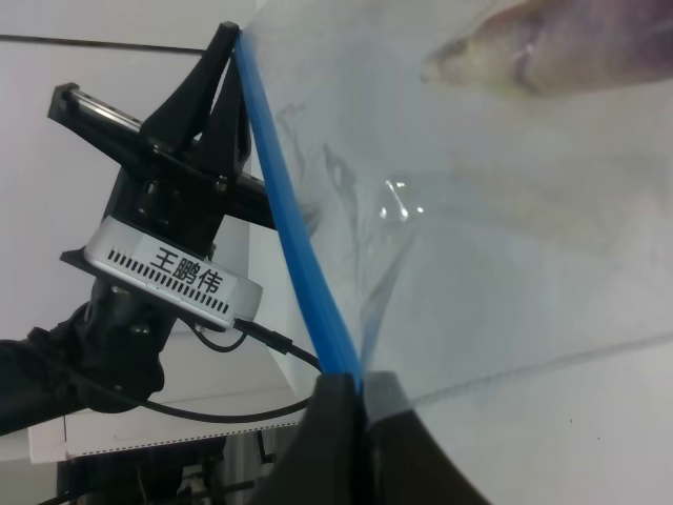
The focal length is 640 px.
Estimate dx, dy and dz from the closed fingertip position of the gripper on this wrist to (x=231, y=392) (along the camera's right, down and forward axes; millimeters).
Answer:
(-190, 215, 1006)

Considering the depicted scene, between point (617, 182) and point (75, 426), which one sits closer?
point (617, 182)

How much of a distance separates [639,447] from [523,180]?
0.383 feet

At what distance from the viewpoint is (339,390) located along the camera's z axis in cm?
10.7

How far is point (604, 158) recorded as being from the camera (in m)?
0.250

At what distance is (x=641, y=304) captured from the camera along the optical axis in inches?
9.32

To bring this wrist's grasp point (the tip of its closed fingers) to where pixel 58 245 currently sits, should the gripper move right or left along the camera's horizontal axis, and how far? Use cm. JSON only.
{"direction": "left", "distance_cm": 34.0}

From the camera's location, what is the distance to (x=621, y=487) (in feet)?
0.799

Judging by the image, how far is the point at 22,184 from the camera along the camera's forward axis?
73.5 cm

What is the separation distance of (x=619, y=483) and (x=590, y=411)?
0.090ft

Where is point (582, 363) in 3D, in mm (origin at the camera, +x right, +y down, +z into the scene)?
(97, 44, 258)

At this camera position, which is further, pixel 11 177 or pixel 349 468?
pixel 11 177

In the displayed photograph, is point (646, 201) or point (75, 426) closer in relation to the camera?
point (646, 201)

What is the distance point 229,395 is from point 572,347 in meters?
0.935

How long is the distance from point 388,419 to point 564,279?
7.39 inches

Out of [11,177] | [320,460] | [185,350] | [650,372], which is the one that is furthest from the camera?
[185,350]

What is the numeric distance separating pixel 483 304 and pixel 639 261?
2.97 inches

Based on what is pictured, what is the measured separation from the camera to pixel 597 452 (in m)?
0.252

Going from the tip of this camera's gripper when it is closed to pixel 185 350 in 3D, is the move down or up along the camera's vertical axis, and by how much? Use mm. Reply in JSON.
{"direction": "down", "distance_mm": 131}

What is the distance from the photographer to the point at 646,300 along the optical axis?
0.772 ft

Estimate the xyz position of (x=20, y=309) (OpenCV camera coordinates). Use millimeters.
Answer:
(-393, 70, 798)

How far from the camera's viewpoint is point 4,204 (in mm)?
738

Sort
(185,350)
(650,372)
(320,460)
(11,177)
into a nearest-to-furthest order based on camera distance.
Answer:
(320,460) < (650,372) < (11,177) < (185,350)

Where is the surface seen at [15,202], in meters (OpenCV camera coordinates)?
(-0.370, -0.058, 0.740)

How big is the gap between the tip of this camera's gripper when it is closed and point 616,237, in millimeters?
166

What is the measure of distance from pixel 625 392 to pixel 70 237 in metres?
0.690

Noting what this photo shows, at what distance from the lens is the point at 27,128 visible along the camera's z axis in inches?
28.01
